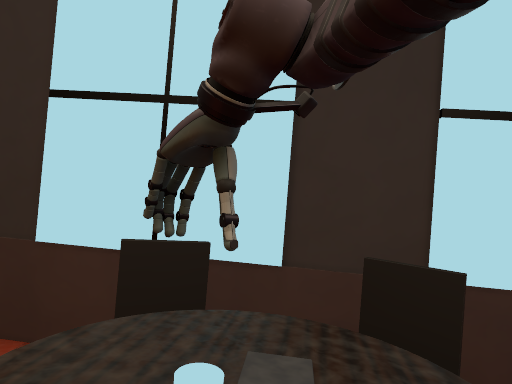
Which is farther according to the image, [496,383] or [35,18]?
[35,18]

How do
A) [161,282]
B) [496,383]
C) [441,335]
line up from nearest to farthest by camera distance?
[441,335] → [161,282] → [496,383]

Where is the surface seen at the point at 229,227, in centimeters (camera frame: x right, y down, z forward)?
(-2.9, 3.9, 38.7)

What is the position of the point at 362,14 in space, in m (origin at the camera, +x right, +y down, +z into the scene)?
(0.067, -0.111, 0.219)

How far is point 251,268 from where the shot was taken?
88.85 inches

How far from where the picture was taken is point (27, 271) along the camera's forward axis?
7.979 ft

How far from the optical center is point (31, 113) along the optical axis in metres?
2.496

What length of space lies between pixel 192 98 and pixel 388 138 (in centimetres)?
129.1

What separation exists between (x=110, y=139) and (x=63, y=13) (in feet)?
3.145

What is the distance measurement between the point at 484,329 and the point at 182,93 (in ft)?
7.794

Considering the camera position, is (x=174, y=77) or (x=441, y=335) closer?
(x=441, y=335)

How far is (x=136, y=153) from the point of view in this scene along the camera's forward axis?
92.78 inches

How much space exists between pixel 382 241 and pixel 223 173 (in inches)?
78.97

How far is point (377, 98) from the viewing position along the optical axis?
7.308 ft

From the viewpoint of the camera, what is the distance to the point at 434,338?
1.333m

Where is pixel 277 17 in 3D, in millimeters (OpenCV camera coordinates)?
(19, -156, 313)

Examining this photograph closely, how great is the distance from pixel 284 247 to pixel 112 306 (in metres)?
1.221

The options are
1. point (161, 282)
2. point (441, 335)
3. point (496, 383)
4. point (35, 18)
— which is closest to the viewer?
point (441, 335)

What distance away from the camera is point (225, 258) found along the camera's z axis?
7.440 feet

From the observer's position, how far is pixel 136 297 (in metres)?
1.475

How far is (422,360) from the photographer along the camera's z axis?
80.7cm

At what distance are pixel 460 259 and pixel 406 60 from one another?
1270 millimetres
